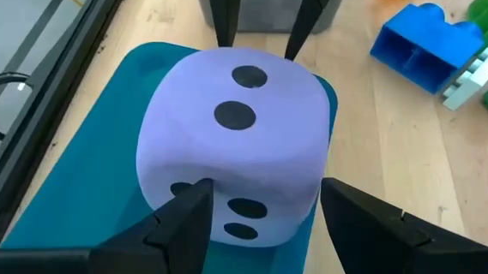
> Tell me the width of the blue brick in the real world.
around 2.4 inches
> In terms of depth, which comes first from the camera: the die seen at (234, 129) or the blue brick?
the die
